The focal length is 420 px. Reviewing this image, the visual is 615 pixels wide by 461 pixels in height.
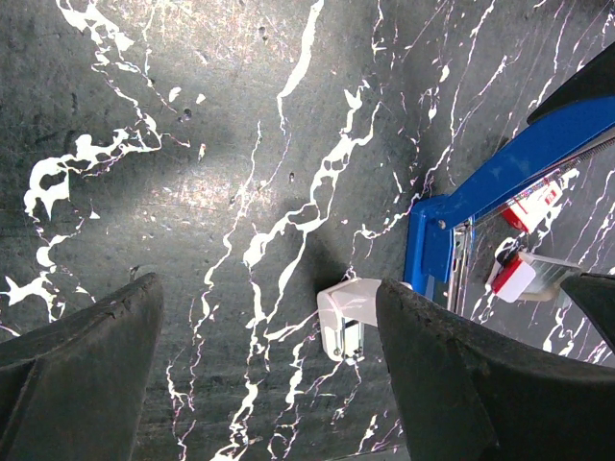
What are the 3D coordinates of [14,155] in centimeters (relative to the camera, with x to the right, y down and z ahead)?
(-11.6, -3.0, 15.5)

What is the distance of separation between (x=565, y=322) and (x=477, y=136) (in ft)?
0.926

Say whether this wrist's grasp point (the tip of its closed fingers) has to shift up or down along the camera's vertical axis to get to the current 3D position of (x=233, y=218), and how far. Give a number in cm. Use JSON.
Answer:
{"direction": "up", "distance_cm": 2.5}

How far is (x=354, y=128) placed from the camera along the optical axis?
22.8cm

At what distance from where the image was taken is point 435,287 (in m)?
0.283

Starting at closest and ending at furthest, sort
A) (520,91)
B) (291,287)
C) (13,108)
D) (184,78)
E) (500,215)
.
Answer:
1. (13,108)
2. (184,78)
3. (291,287)
4. (520,91)
5. (500,215)

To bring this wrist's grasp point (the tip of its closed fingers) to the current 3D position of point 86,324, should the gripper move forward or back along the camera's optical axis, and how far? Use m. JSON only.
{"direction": "back", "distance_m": 0.057}

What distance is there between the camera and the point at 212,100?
0.185 meters

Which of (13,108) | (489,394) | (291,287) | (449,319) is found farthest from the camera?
(291,287)

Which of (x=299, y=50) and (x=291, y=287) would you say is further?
(x=291, y=287)

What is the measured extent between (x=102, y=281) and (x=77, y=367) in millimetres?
122

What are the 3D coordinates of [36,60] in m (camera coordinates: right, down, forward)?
(-0.101, -0.064, 0.147)

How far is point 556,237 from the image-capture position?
37.2cm

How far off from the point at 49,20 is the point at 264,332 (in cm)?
19.1

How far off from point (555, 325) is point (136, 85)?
45.2 cm

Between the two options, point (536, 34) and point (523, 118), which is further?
point (523, 118)

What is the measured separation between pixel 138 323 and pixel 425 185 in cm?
20.4

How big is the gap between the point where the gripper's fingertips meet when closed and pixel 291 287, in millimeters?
104

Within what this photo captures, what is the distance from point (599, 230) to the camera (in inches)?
15.83

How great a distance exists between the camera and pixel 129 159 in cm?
17.7

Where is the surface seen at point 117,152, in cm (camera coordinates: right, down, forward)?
(-8.2, -3.4, 17.3)

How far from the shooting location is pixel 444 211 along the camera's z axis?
0.254 metres

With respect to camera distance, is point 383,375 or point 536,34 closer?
point 536,34

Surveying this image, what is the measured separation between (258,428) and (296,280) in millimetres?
119

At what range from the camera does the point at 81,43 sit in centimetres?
15.2

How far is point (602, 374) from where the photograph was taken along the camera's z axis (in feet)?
0.213

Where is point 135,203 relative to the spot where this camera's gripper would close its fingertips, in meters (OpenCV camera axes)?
(-0.065, -0.032, 0.037)
